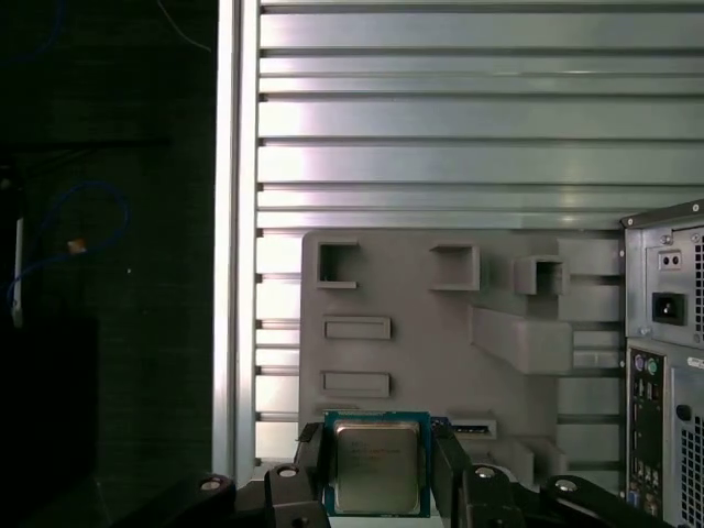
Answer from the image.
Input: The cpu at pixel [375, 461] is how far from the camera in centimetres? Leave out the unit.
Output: 14.4
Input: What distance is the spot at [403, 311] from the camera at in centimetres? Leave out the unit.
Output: 36.8
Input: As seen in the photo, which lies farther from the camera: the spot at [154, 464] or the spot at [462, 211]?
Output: spot at [154, 464]
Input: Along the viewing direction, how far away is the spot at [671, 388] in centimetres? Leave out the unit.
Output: 30.8
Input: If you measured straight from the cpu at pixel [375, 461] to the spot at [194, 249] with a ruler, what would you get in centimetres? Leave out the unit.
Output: 120.2
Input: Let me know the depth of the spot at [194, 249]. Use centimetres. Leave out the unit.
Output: 124.7
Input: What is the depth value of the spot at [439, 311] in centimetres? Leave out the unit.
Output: 36.8
